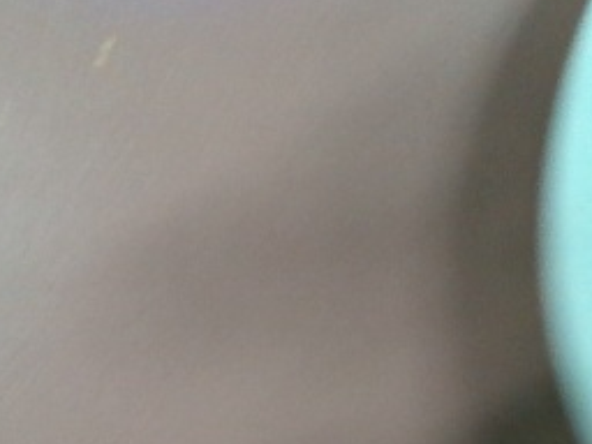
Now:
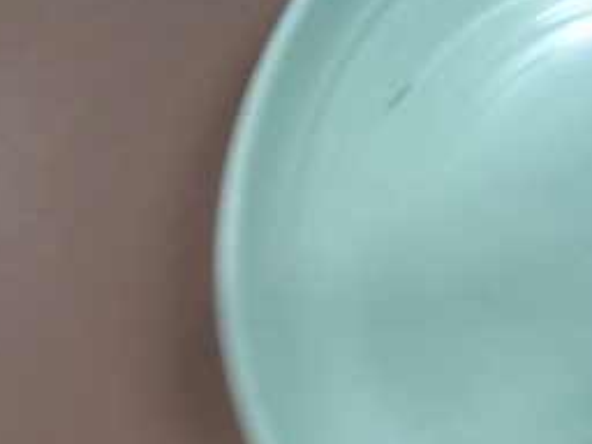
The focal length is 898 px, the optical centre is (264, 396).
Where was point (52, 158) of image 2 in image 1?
[308, 169]
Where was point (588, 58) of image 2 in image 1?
out of view
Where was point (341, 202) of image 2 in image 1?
out of view
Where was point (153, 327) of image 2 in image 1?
[438, 337]
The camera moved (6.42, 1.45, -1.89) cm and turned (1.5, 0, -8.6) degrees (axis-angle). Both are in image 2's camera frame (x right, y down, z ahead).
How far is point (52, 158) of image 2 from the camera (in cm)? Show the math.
In image 1: (308, 169)
Lens distortion: small
Without the rotation = (308, 169) rotated by (-1.5, 0, 8.6) degrees = (339, 203)
Disparity in x = 339 - 52 = 287 px
Pixels from centre = 339 - 264 = 75 px
Depth = (focal length × move right - pixels from centre × move ahead) / disparity = (898 × 6.42 - 75 × (-1.89)) / 287 = (5765.16 - (-141.75)) / 287 = 5906.91 / 287 = 20.6 cm
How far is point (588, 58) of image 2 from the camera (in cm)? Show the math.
In image 1: out of view, so can't triangulate
Estimated depth ≈ 19.8 cm
